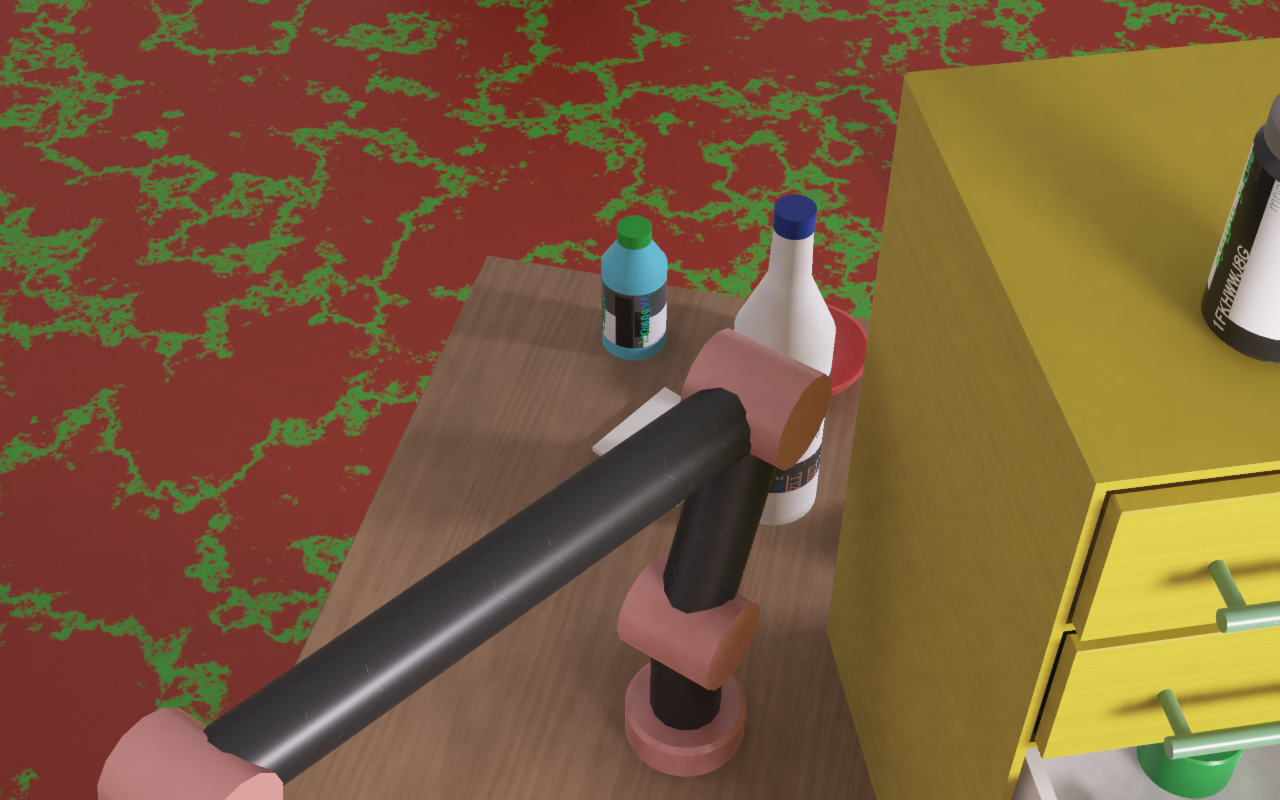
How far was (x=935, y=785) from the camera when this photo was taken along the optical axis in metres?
1.038

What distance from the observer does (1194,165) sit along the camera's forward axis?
2.889 feet

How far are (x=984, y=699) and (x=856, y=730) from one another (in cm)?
33.0

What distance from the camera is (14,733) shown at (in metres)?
2.173

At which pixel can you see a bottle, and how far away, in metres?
(634,292), 1.451 metres

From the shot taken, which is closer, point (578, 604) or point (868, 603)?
point (868, 603)

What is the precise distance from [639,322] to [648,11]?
200.1 centimetres

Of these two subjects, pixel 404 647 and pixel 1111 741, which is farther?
pixel 404 647

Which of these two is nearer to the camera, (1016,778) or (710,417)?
(1016,778)

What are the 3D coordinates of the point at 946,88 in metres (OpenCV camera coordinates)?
(0.168, -0.171, 0.927)

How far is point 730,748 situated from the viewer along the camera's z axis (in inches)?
47.48

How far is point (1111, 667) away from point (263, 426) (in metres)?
1.920

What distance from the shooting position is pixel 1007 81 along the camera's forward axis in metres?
0.932

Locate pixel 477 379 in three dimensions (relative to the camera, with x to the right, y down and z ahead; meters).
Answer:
(-0.144, -0.018, 1.492)

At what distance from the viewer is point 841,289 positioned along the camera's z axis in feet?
9.113

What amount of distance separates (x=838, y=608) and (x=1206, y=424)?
20.92 inches

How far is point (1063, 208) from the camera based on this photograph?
0.855 m

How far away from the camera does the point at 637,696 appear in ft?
3.994
